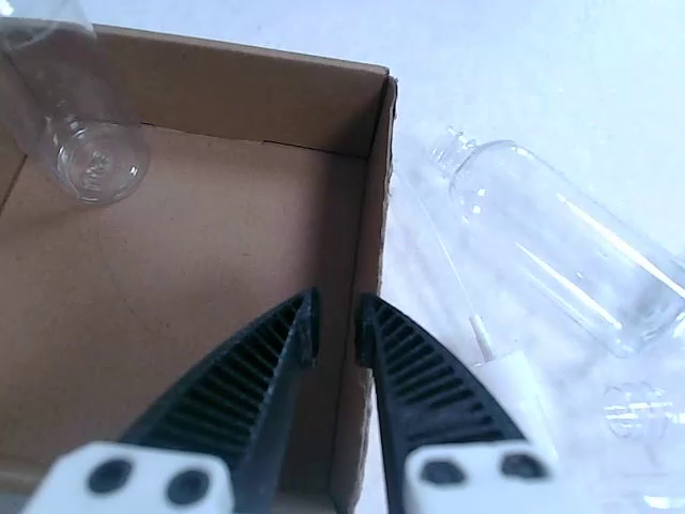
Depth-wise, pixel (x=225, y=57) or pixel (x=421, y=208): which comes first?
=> pixel (x=225, y=57)
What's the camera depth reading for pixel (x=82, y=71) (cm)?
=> 19.0
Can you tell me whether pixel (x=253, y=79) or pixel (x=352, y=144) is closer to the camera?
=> pixel (x=253, y=79)
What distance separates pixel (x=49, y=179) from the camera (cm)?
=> 21.2
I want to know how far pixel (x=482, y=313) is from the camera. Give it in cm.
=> 20.4
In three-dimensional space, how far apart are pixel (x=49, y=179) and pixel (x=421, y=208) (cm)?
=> 16.5
